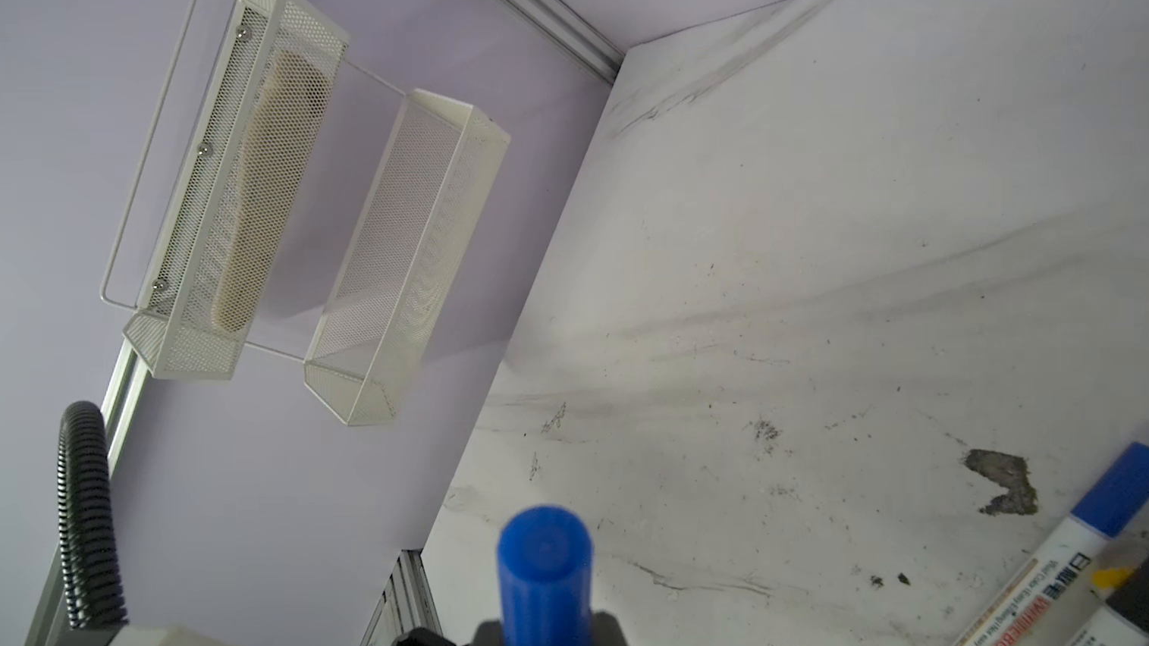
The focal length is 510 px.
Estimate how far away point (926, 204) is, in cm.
29.1
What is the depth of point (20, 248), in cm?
49.6
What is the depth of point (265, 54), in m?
0.407
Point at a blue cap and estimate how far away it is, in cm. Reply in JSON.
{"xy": [544, 550], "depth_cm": 6.8}
